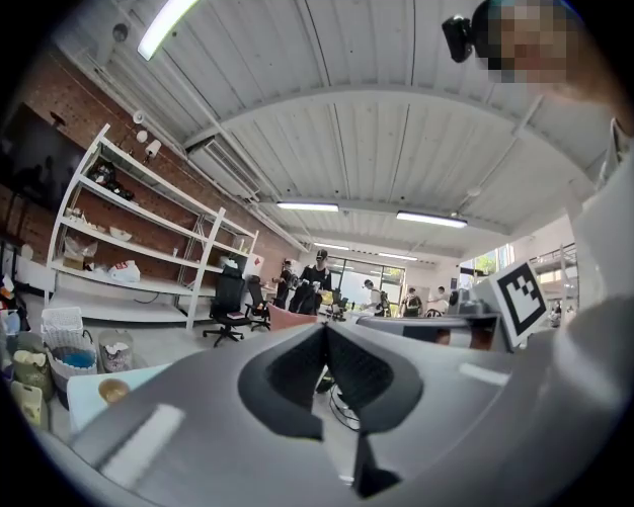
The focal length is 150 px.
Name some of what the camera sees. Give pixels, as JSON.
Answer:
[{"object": "brown cup", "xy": [113, 389]}]

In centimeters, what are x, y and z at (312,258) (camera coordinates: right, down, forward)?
(-15.5, 17.3, 517.9)

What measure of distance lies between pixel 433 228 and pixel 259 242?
14.379 ft

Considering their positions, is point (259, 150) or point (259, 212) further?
point (259, 212)

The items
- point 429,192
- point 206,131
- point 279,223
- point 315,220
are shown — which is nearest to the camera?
point 206,131

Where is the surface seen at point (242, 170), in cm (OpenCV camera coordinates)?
(-124.3, -137.6, 220.3)

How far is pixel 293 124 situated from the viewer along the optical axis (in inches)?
57.51

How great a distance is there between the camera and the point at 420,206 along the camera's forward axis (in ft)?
7.598

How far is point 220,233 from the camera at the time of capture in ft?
9.429

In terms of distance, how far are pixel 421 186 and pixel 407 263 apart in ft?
12.028

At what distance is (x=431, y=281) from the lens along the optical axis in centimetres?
453.3

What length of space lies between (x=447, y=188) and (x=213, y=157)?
347.3 centimetres

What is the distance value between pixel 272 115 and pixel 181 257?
2586 mm

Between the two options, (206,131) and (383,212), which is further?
(383,212)

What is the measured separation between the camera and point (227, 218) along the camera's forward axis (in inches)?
117.38

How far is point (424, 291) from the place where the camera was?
14.766 ft

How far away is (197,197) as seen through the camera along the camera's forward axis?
88.52 inches

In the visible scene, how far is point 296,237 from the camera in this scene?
5.097 metres
